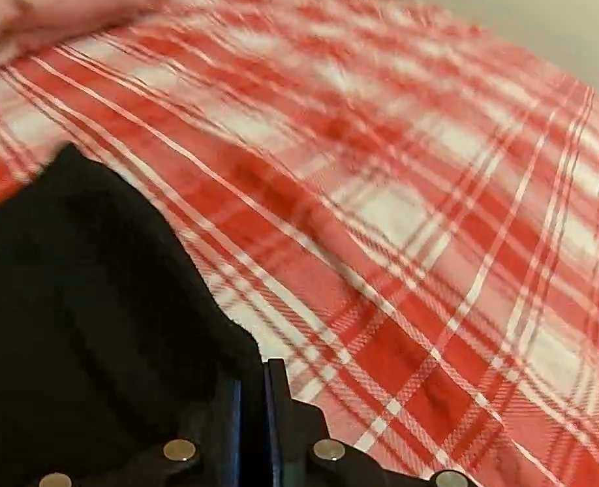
**Question:** How much distance separates the camera from the point at (465, 245)?
(A) 475mm
(B) 115mm
(C) 185mm
(D) 296mm
**Answer:** D

**Question:** which is nearer, the point at (2, 210) or the point at (43, 126)
(A) the point at (2, 210)
(B) the point at (43, 126)
**Answer:** A

**Question:** Can you estimate how far the point at (513, 349) is from the point at (465, 245)?
(A) 91mm
(B) 278mm
(C) 159mm
**Answer:** A

**Question:** farther from camera: the point at (31, 362) or the point at (530, 322)?
(A) the point at (31, 362)
(B) the point at (530, 322)
**Answer:** B

**Question:** In this picture, how far from the camera is the point at (521, 375)?
(A) 109mm
(B) 53mm
(C) 26mm
(D) 224mm
**Answer:** D

**Question:** Give the depth of the point at (513, 349) relative to the camera.
(A) 984mm
(B) 613mm
(C) 382mm
(D) 238mm
**Answer:** D

